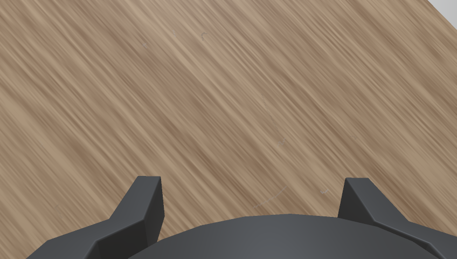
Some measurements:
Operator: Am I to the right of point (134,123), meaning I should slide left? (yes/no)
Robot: Yes
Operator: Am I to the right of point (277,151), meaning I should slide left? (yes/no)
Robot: No
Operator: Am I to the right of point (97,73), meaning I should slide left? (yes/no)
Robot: Yes
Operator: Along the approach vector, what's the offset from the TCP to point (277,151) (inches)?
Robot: 1.5 inches
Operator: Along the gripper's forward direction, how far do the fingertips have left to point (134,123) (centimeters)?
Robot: 4.1 centimeters
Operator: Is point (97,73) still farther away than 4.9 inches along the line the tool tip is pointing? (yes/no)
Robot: No
